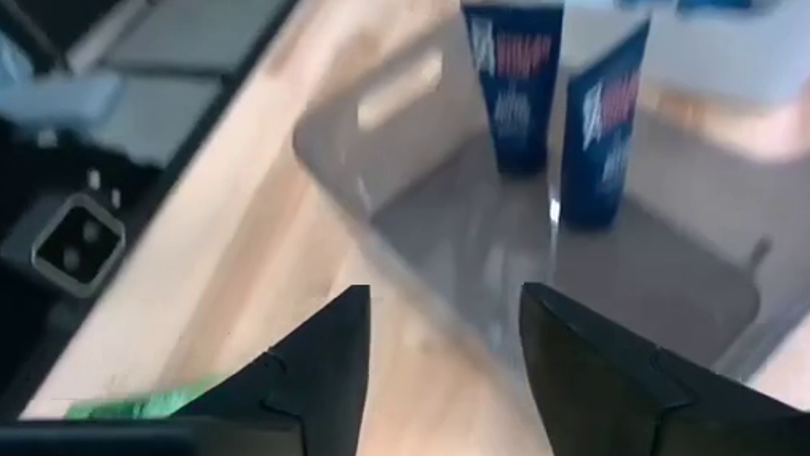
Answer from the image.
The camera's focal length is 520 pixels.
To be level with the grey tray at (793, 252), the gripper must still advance 9.8 centimetres.
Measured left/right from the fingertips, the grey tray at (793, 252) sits 14.8 centimetres right.
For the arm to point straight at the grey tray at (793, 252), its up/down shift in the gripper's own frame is 3.0 centimetres down.
